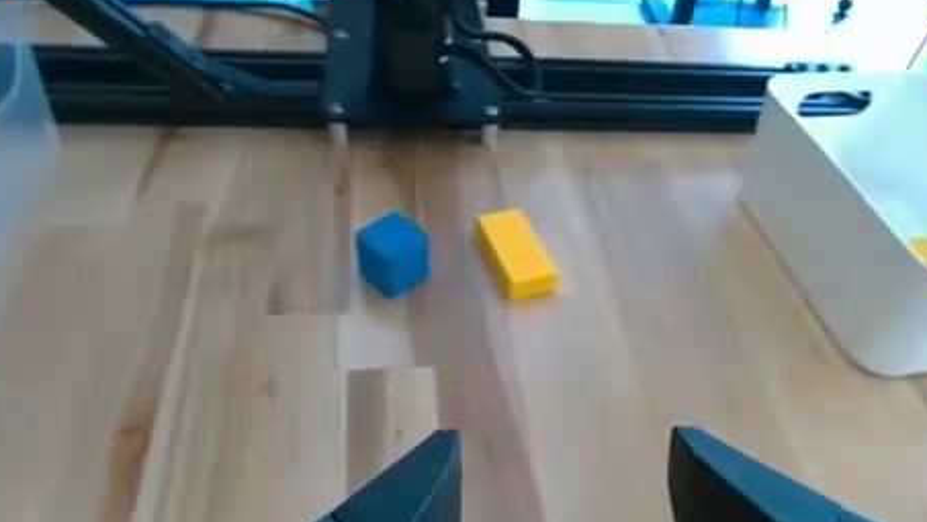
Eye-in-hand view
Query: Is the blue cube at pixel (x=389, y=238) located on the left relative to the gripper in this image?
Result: Yep.
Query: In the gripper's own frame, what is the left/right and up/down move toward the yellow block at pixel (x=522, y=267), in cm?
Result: Left 0.4 cm, down 4.0 cm.
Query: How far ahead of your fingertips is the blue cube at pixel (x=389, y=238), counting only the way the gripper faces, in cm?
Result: 26.7 cm.
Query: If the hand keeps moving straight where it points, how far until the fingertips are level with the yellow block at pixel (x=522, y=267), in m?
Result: 0.280 m.
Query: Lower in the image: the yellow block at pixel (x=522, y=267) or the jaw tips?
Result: The jaw tips.
